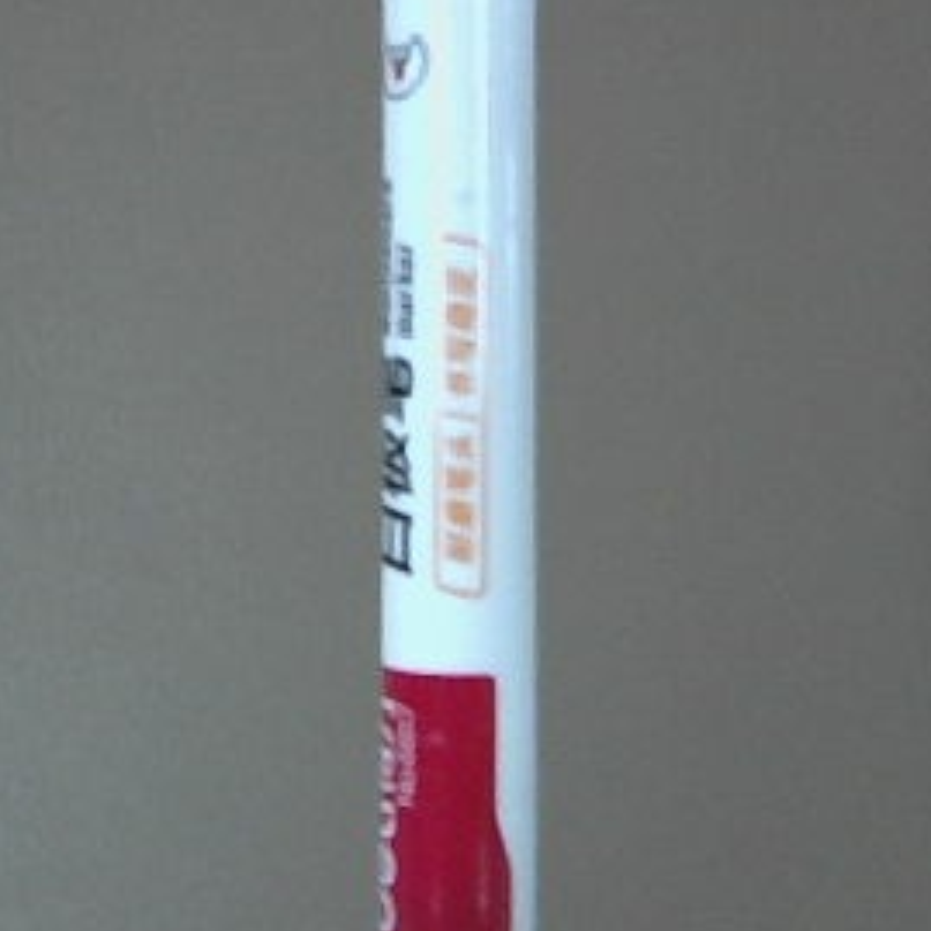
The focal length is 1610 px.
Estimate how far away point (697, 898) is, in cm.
36.5
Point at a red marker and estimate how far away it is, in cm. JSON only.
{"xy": [458, 527], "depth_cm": 13.3}
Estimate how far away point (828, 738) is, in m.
0.35
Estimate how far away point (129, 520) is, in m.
0.35
